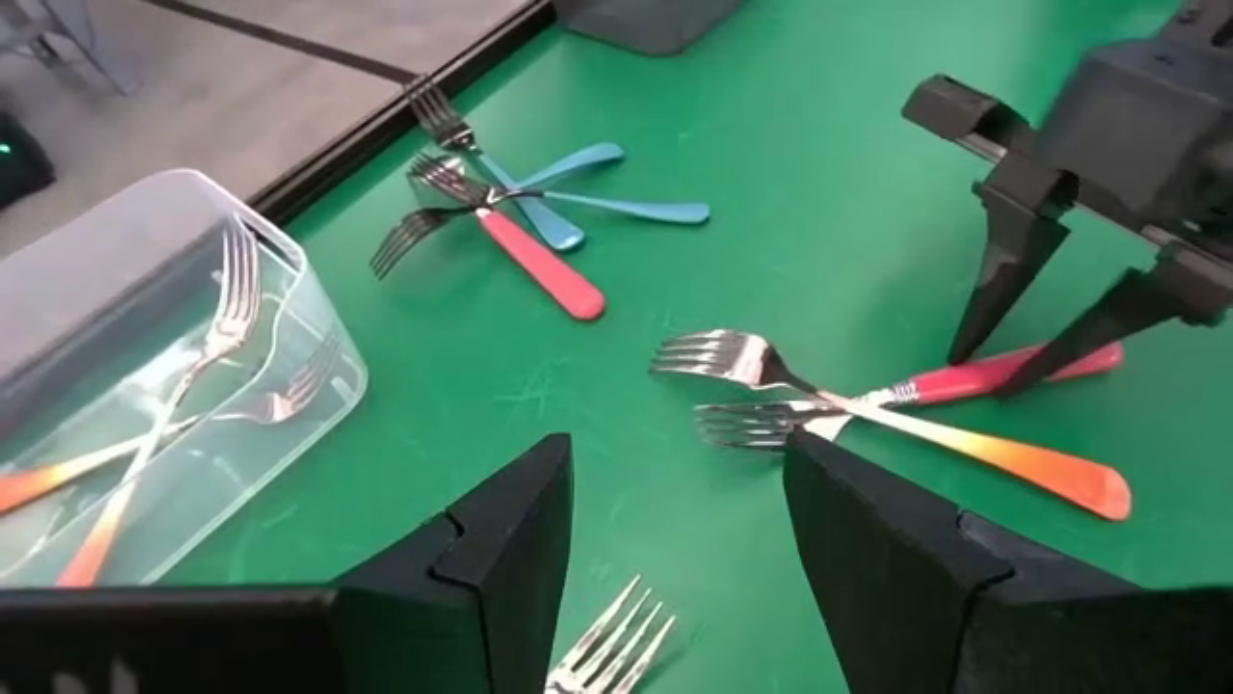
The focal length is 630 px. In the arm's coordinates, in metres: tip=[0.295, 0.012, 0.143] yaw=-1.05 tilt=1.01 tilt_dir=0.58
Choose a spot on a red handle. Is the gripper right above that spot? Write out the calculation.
Red handle: at (1002, 367)
Spot straight below the gripper: (691, 655)
Offset right in the picture: about 0.145 m
Offset up in the picture: about 0.110 m
Picture right, in the arm's axes = (cos(yaw), sin(yaw)) = (cos(-1.05), sin(-1.05)) = (0.498, -0.867)
Picture up, in the arm's axes = (-sin(yaw), cos(yaw)) = (0.867, 0.498)
Move = offset right * picture right + offset up * picture up = 0.145 * (0.498, -0.867) + 0.110 * (0.867, 0.498) = (0.168, -0.071) m
Target = tip + move = (0.295, 0.012) + (0.168, -0.071) = (0.463, -0.059) m
Distance to move = sqrt(0.168^2 + (-0.071)^2) = 0.182 m
Lined up (within 0.02 m)? 0.182 >= 0.02, so no
